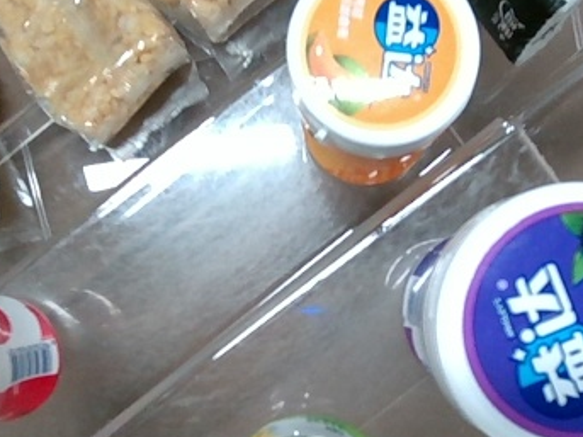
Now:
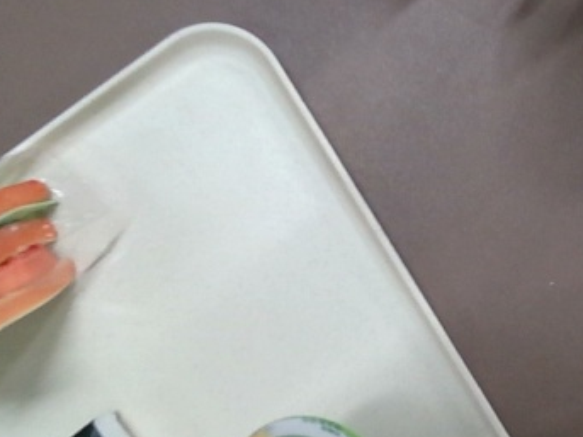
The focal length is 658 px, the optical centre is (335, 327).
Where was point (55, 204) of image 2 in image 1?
out of view
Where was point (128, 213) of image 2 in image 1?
out of view
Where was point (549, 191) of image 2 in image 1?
out of view
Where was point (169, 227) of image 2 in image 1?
out of view
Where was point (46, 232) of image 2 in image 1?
out of view
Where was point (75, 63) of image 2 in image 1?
out of view
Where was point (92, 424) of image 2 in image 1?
out of view
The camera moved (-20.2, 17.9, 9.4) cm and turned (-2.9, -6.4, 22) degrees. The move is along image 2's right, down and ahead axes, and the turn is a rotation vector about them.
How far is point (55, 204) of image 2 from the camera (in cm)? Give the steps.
Match in image 1: out of view, so can't triangulate
Estimated depth ≈ 30.3 cm
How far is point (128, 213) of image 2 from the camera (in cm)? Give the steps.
Match in image 1: out of view, so can't triangulate
Estimated depth ≈ 30.2 cm
